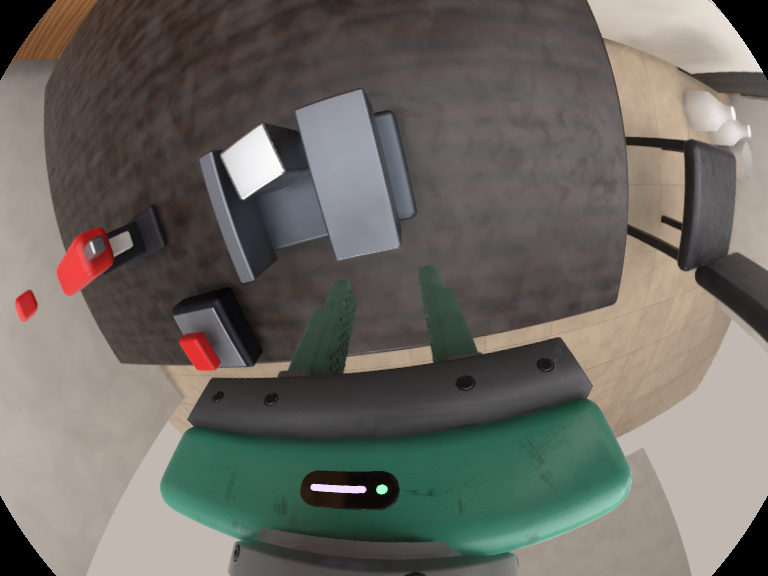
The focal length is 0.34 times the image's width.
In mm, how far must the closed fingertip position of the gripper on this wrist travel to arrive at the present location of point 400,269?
176

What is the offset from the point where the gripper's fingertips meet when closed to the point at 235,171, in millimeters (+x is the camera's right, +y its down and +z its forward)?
(-123, -95, 24)

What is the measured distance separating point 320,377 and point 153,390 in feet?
8.58

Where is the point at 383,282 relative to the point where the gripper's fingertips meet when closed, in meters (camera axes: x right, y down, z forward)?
(-0.002, -0.007, 0.183)

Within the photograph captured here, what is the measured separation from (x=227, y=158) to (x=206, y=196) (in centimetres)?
17.2

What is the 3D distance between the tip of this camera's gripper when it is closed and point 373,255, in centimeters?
17.3

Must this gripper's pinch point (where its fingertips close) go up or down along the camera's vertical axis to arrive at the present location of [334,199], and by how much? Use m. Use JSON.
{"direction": "up", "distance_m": 0.072}

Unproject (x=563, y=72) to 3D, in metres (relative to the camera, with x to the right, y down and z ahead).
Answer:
(0.219, -0.263, 0.189)

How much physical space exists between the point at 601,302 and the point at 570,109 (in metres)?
0.29

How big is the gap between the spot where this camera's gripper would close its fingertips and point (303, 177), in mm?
177

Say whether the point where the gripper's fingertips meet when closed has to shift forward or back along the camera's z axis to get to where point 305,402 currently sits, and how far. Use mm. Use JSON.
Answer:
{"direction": "back", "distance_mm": 93}

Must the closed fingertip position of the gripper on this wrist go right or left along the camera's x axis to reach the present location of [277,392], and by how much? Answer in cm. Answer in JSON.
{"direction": "left", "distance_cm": 3.1}

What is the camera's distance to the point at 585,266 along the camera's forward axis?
30.1cm

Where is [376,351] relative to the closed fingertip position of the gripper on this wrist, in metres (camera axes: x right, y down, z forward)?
(-0.013, 0.096, 0.236)

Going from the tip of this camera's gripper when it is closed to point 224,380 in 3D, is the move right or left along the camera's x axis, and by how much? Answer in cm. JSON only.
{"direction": "left", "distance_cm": 5.3}

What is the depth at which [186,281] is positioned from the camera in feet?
1.18

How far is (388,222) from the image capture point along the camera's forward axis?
211 mm

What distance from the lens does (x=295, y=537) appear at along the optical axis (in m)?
0.03

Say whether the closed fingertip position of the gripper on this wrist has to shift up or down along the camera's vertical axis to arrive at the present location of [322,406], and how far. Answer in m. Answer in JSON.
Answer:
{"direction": "down", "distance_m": 0.029}

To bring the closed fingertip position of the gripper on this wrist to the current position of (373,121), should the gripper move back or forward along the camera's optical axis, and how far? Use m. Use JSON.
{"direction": "forward", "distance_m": 0.038}
